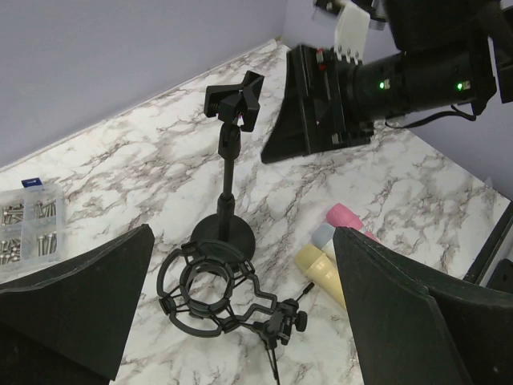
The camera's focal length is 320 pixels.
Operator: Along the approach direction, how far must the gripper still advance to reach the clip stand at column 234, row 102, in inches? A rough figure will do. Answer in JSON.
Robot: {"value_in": 6}
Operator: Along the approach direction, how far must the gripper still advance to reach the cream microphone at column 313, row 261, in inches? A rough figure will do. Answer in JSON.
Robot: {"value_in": 6}
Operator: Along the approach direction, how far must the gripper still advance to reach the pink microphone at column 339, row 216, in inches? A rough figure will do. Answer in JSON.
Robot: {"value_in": 10}
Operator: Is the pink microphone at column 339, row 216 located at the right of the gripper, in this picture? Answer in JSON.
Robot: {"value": true}
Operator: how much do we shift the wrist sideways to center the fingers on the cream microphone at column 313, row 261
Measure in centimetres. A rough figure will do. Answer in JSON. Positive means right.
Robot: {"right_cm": 9}
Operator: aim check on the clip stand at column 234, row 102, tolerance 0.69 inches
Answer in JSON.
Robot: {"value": false}
